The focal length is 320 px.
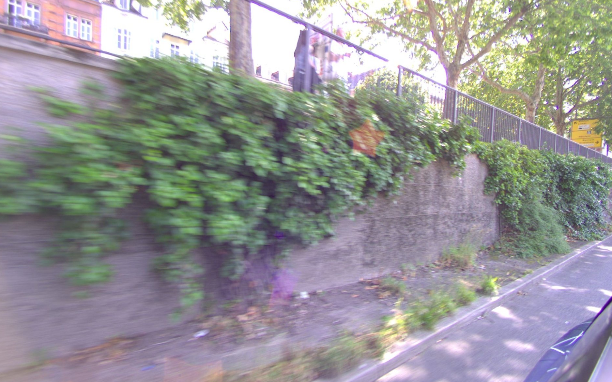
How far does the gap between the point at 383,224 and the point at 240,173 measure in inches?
104

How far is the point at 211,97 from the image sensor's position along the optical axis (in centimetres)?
260

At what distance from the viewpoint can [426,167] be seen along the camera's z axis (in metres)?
5.61

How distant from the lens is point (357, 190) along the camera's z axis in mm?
3534

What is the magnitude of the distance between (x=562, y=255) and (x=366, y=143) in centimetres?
632

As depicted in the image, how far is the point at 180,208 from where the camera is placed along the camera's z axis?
251 cm

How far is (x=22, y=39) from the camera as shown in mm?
2082

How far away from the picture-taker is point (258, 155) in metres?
2.72

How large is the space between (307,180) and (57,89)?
6.53 ft

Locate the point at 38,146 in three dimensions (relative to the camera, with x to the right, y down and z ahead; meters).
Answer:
(-1.70, -0.27, 2.03)

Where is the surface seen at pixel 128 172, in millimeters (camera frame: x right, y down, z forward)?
(-1234, -122, 2233)

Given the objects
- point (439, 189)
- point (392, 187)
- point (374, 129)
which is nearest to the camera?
point (374, 129)

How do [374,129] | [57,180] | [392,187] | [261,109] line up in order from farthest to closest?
[392,187] > [374,129] > [261,109] > [57,180]

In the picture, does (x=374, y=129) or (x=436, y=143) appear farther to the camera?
(x=436, y=143)

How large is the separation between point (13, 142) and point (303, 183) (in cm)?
208

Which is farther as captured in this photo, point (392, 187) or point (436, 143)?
point (436, 143)

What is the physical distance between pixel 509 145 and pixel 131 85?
792 centimetres

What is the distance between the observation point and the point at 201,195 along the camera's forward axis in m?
2.63

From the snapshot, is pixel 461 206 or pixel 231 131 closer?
pixel 231 131

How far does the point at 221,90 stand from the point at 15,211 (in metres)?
1.66

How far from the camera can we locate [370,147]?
3890 millimetres

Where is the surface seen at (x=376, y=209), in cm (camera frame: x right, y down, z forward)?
(101, 25, 469)

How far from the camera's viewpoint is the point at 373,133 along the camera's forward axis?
393 cm
